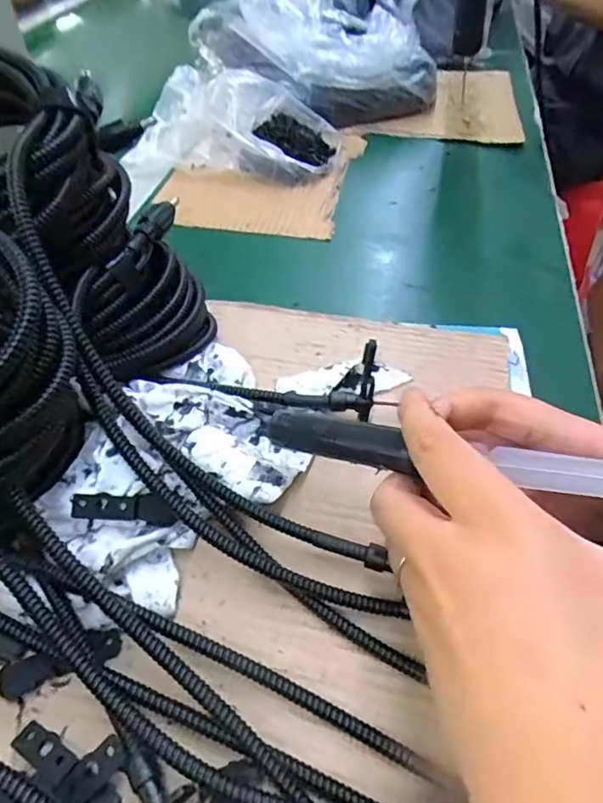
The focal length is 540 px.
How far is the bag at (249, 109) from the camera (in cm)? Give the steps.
Edges: (154, 108), (341, 139)
Actual size ≈ 20.2 cm
Size in the image = √((341 - 154)² + (139 - 108)²) = 190 px
Distance = focal length · actual size / size in the image = 540 · 20.2 / 190 = 57.4 cm
